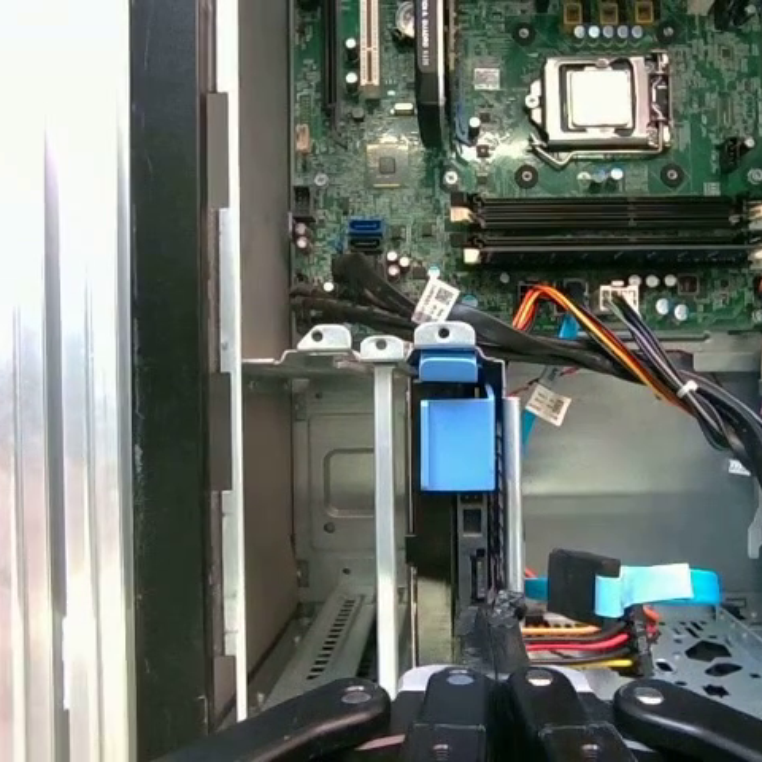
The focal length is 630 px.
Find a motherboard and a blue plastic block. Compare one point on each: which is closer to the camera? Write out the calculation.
Motherboard: at (497, 146), depth ≈ 32.0 cm
Blue plastic block: at (457, 427), depth ≈ 17.9 cm
Compare the depths: 17.9 < 32.0
Answer: blue plastic block
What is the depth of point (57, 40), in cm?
33.7
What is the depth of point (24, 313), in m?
0.335
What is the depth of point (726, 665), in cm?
27.3
